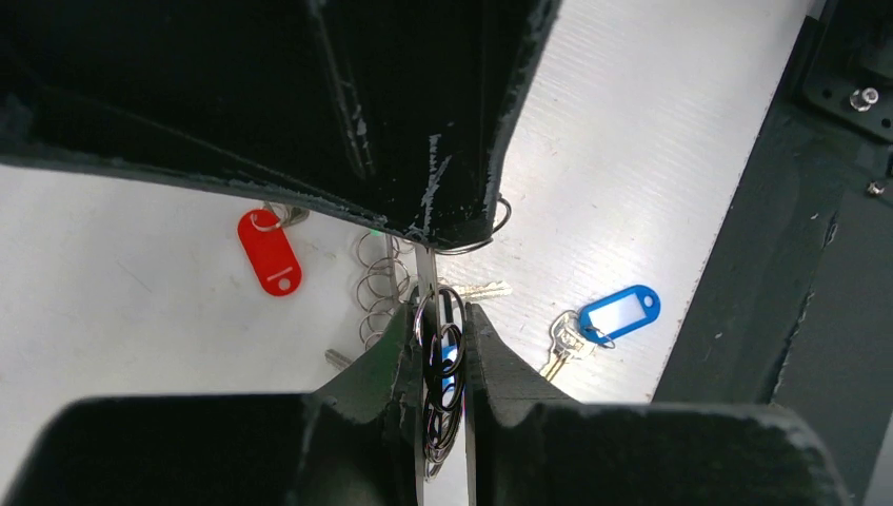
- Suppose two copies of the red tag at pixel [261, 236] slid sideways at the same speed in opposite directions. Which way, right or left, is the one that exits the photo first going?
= left
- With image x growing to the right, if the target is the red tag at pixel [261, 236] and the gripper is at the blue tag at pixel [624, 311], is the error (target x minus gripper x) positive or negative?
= negative
